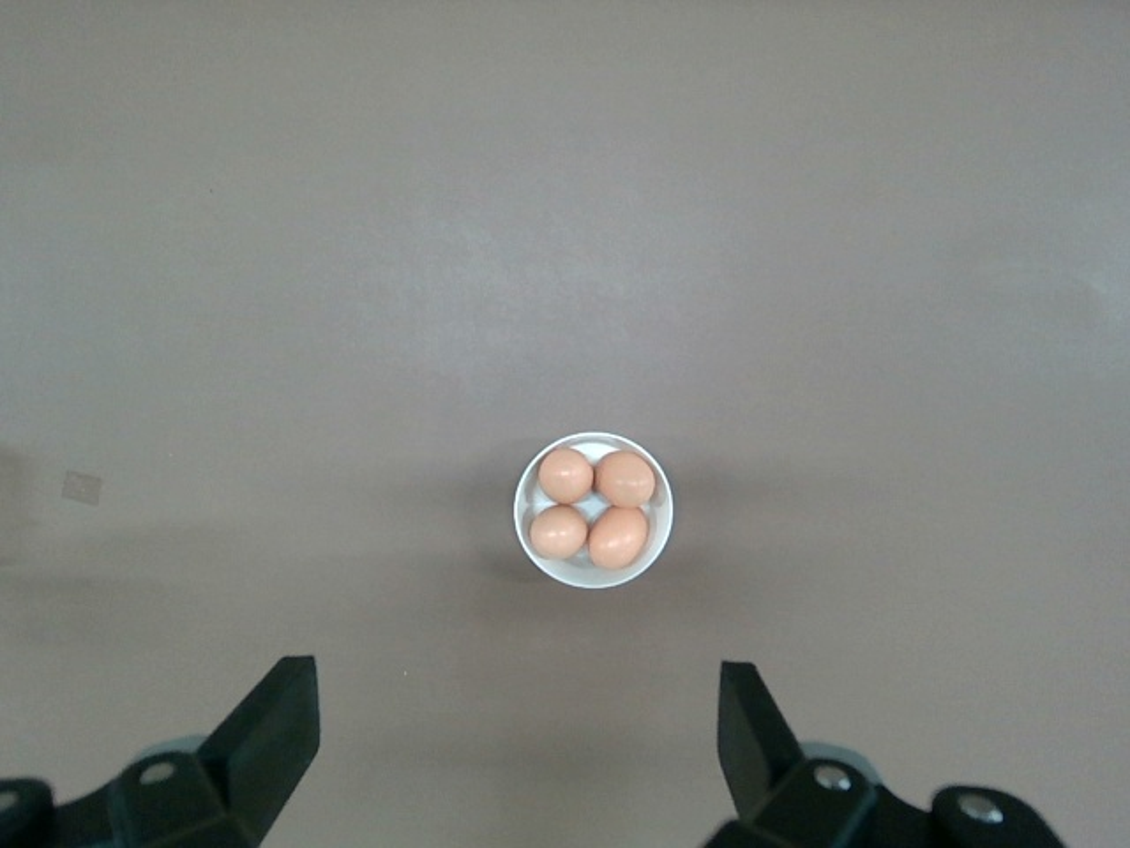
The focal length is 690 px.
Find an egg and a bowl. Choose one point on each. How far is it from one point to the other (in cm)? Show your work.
Egg: at (618, 537), depth: about 51.8 cm
Bowl: at (578, 573), depth: about 52.9 cm
Difference across the image: about 4.2 cm
Depth difference = 52.9 - 51.8 = 1.1 cm
Distance = sqrt(difference across the image^2 + depth difference^2) = sqrt(4.2^2 + 1.1^2) = 4.3 cm
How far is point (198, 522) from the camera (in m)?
0.56
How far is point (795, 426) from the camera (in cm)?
56.5
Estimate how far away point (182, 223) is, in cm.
53.6
